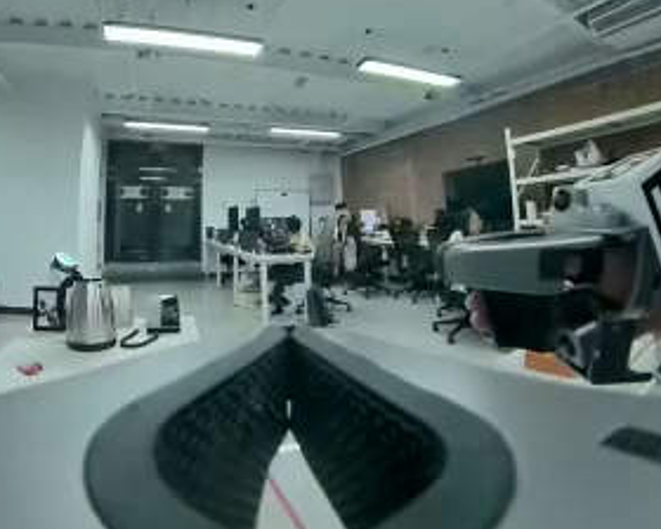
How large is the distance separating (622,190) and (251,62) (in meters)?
3.52

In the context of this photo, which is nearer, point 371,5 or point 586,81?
point 371,5

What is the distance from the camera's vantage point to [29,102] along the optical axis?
299.8 centimetres

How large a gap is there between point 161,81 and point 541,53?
455.0 centimetres

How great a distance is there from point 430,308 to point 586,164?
236.1 cm

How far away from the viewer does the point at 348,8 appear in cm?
243.4

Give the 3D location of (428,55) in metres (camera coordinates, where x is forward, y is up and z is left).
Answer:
(3.412, 2.228, -1.147)

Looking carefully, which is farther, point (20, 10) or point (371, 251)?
point (371, 251)

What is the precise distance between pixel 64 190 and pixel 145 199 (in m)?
1.78

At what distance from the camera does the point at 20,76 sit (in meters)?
2.87

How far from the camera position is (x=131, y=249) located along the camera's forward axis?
5176mm

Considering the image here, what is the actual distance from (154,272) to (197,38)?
4.19 metres

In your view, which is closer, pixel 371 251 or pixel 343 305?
pixel 343 305

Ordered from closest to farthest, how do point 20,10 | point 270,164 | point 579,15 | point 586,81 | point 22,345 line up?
point 22,345 → point 20,10 → point 579,15 → point 586,81 → point 270,164

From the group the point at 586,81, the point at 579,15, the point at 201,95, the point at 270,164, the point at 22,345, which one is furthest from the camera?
the point at 270,164

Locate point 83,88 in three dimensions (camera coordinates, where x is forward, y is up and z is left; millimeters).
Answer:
(3296, 1961, 2983)

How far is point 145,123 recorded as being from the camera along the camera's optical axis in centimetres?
416.7

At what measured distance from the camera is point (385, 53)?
10.946ft

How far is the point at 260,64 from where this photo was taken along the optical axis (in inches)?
120.64

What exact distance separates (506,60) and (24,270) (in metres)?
6.05

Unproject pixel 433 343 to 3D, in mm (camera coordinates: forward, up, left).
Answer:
(3318, -733, -922)

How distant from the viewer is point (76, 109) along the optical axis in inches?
130.37

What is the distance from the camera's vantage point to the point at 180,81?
12.177 ft
